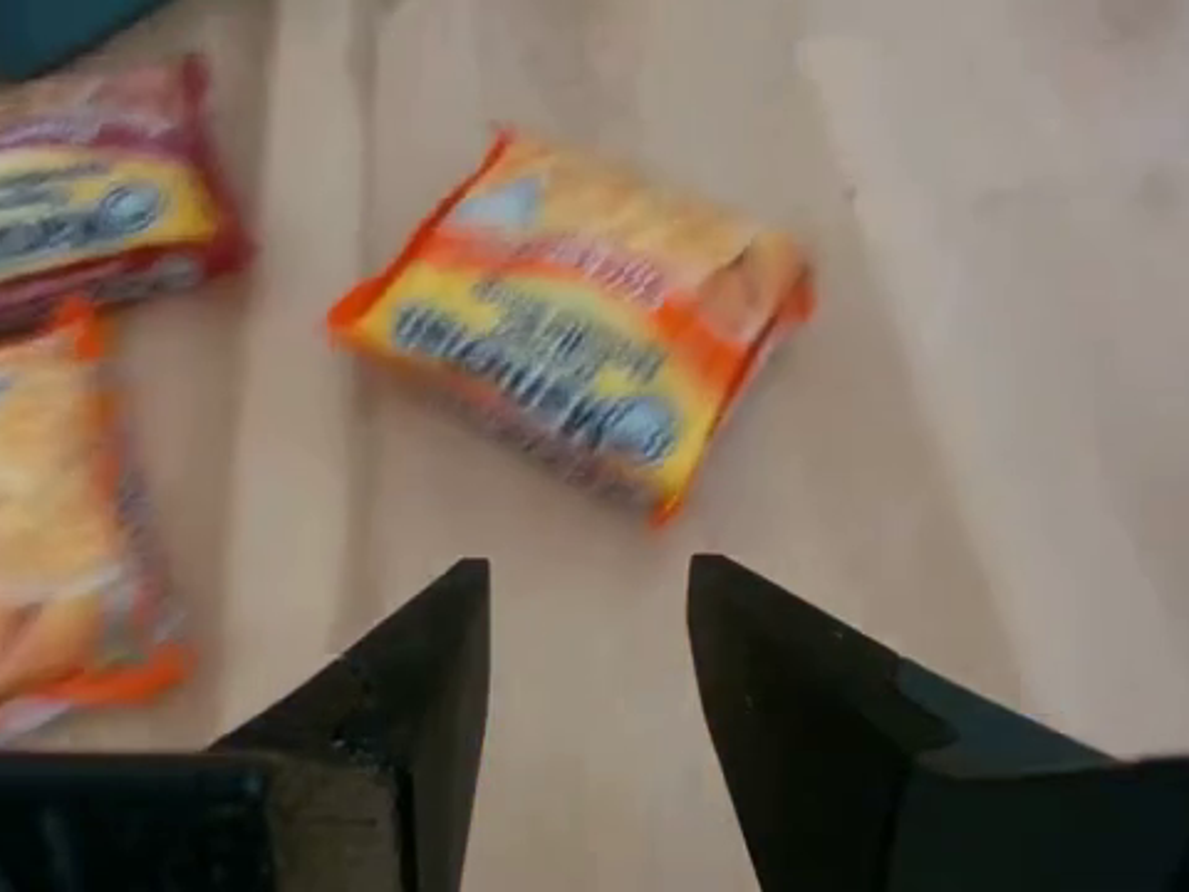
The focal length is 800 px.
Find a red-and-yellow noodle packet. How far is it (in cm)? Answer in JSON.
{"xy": [585, 301], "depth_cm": 25.3}
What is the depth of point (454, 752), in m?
0.08
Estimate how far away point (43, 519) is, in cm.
23.1
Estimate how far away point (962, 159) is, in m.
0.31
